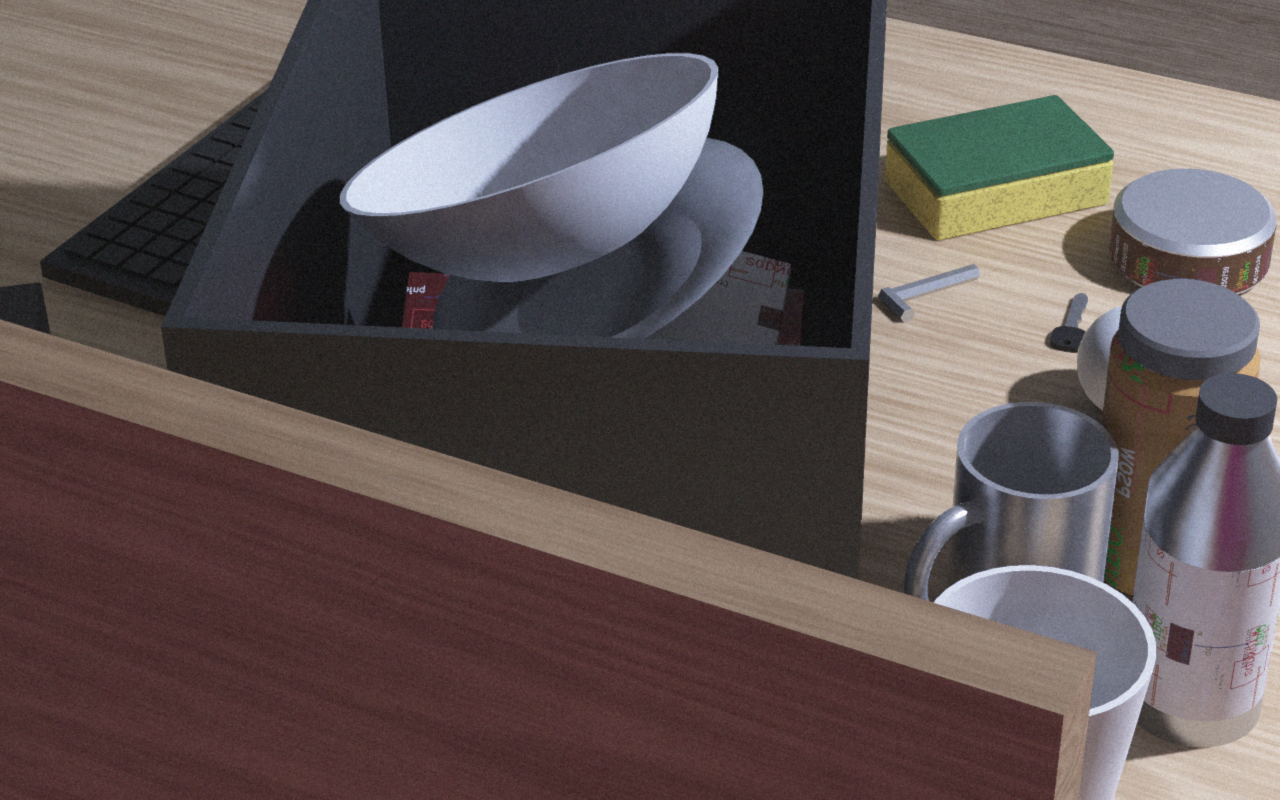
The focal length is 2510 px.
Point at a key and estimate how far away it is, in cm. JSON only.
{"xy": [1070, 331], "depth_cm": 129.2}
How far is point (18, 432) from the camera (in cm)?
58.5
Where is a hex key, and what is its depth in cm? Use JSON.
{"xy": [923, 289], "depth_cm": 132.2}
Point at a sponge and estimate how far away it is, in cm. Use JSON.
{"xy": [998, 166], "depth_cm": 136.5}
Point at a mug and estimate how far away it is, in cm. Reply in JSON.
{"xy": [1017, 519], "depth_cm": 104.9}
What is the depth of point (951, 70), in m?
1.52
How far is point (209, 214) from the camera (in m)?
1.37
